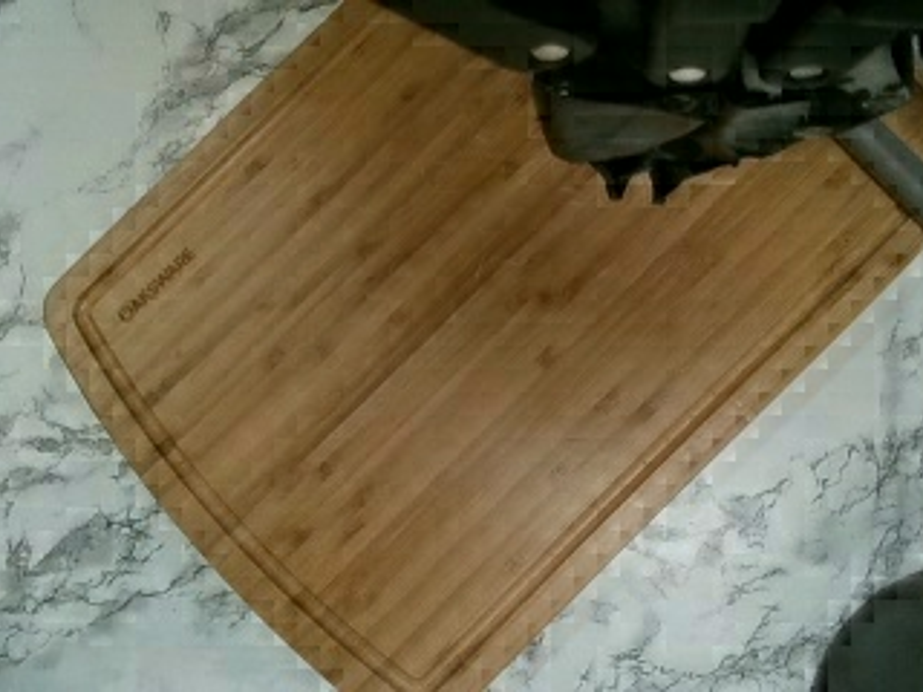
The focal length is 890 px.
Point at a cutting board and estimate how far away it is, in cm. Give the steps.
Location: (436, 402)
Opposite edges: (257, 90), (667, 500)
Size in the image = sqrt((667 - 257)**2 + (500 - 90)**2) = 580 px
Real size ~ 29.8 cm
Distance from the camera = focal length * real size / size in the image = 890 * 29.8 / 580 = 45.7 cm
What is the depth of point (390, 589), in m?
0.420
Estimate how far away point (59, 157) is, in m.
0.490
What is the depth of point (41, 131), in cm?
49.4
